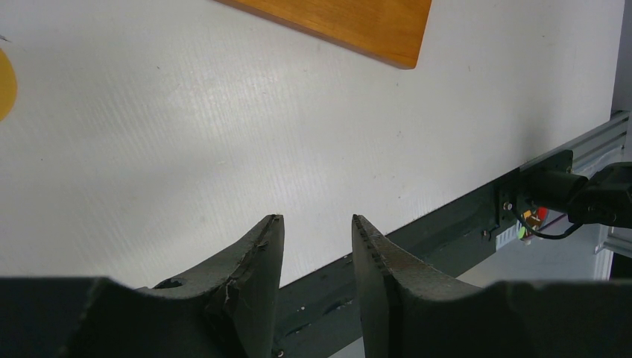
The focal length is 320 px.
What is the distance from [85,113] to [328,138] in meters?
0.206

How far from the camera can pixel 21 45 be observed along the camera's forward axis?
210mm

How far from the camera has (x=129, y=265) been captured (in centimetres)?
27.3

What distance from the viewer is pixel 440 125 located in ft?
1.318

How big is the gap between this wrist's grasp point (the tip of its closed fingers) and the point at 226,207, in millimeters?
174

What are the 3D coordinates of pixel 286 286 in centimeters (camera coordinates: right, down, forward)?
(-3.7, 11.2, 35.3)

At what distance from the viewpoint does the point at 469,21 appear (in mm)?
384

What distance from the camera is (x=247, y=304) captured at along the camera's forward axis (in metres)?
0.079

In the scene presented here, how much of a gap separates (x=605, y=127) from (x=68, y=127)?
2.657 ft

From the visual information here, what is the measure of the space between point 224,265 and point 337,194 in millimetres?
272

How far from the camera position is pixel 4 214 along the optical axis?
0.743 feet

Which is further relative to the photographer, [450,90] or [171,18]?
[450,90]

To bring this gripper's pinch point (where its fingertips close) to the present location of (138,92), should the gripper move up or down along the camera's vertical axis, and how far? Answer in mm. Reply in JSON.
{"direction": "up", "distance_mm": 88}

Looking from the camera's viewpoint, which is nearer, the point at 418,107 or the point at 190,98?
the point at 190,98

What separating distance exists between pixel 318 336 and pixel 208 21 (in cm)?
35.5

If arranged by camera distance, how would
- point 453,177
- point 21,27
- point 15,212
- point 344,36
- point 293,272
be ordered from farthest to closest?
point 453,177 → point 293,272 → point 344,36 → point 15,212 → point 21,27

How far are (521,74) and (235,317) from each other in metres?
0.521

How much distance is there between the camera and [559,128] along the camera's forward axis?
1.736 ft

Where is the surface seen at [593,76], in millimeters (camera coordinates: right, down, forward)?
(461, -180, 539)

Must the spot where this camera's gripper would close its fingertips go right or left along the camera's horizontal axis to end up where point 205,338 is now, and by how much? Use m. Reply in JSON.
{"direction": "left", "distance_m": 0.018}

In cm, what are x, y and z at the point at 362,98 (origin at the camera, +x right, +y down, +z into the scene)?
(4.4, -8.8, 34.1)

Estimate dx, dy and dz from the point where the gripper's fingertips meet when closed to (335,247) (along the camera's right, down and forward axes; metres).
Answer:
(0.019, 0.056, 0.222)

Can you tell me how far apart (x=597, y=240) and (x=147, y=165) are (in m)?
0.897

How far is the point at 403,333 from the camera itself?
0.191 ft

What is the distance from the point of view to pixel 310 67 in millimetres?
306

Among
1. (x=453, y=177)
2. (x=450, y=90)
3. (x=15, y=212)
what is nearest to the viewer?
(x=15, y=212)
